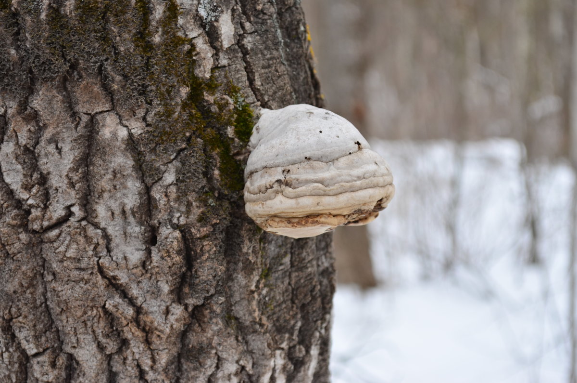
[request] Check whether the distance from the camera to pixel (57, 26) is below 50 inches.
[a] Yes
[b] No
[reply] [a] Yes
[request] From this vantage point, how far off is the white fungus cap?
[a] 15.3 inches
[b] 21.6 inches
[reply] [b] 21.6 inches
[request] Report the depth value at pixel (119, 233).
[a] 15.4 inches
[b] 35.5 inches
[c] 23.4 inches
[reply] [c] 23.4 inches
